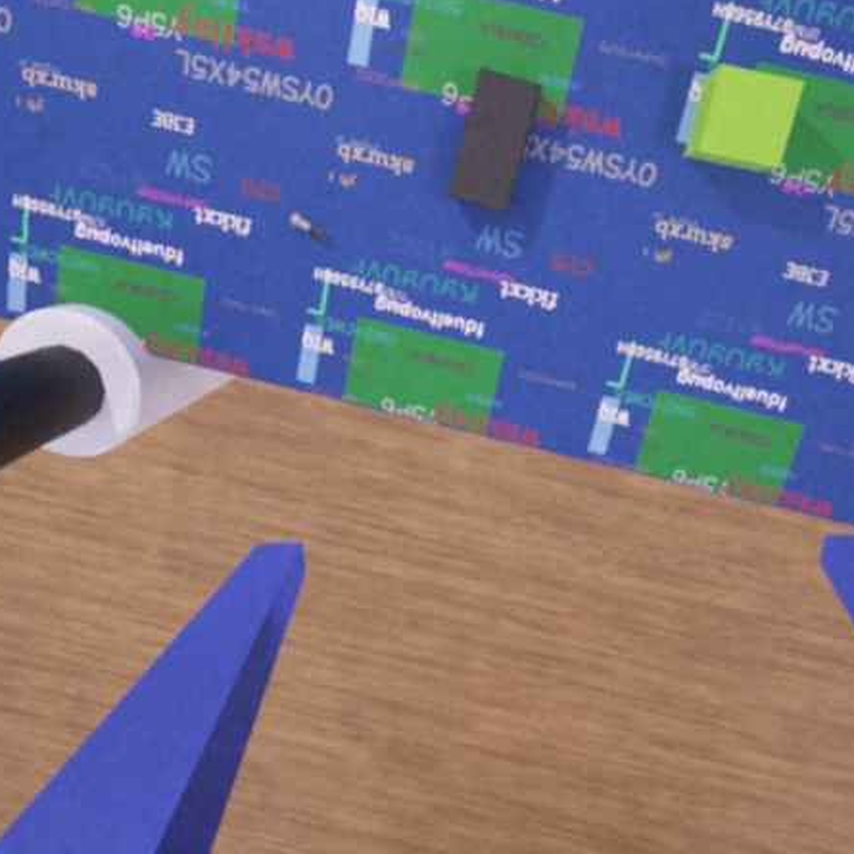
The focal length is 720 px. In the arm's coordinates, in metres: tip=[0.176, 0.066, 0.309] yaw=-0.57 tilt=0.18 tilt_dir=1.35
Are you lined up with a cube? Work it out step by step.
Cube: at (743, 118)
Where the gripper would land: (553, 313)
Gap right in the picture: about 0.089 m
Gap up in the picture: about 0.098 m
Picture right, in the arm's axes = (cos(yaw), sin(yaw)) = (cos(-0.57), sin(-0.57)) = (0.842, -0.540)
Picture up, in the arm's axes = (-sin(yaw), cos(yaw)) = (0.540, 0.842)
Move = gap right * picture right + gap up * picture up = 0.089 * (0.842, -0.540) + 0.098 * (0.540, 0.842) = (0.128, 0.034) m
New position = tip + move = (0.176, 0.066) + (0.128, 0.034) = (0.304, 0.100) m
Length of the move = sqrt(0.128^2 + 0.034^2) = 0.132 m
Lined up (within 0.02 m)? 0.132 >= 0.02, so no
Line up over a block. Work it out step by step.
Block: at (494, 141)
Where the gripper would land: (553, 313)
Gap right in the picture: about -0.030 m
Gap up in the picture: about 0.091 m
Picture right, in the arm's axes = (cos(yaw), sin(yaw)) = (cos(-0.57), sin(-0.57)) = (0.842, -0.540)
Picture up, in the arm's axes = (-sin(yaw), cos(yaw)) = (0.540, 0.842)
Move = gap right * picture right + gap up * picture up = -0.030 * (0.842, -0.540) + 0.091 * (0.540, 0.842) = (0.024, 0.093) m
New position = tip + move = (0.176, 0.066) + (0.024, 0.093) = (0.200, 0.159) m
Length of the move = sqrt(0.024^2 + 0.093^2) = 0.096 m
Lined up already (within 0.02 m)? 0.096 >= 0.02, so no
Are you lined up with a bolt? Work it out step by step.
Bolt: at (308, 227)
Where the gripper would land: (553, 313)
Gap right in the picture: about -0.137 m
Gap up in the picture: about 0.050 m
Picture right, in the arm's axes = (cos(yaw), sin(yaw)) = (cos(-0.57), sin(-0.57)) = (0.842, -0.540)
Picture up, in the arm's axes = (-sin(yaw), cos(yaw)) = (0.540, 0.842)
Move = gap right * picture right + gap up * picture up = -0.137 * (0.842, -0.540) + 0.050 * (0.540, 0.842) = (-0.088, 0.116) m
New position = tip + move = (0.176, 0.066) + (-0.088, 0.116) = (0.088, 0.182) m
Length of the move = sqrt((-0.088)^2 + 0.116^2) = 0.146 m
Lined up (within 0.02 m)? 0.146 >= 0.02, so no
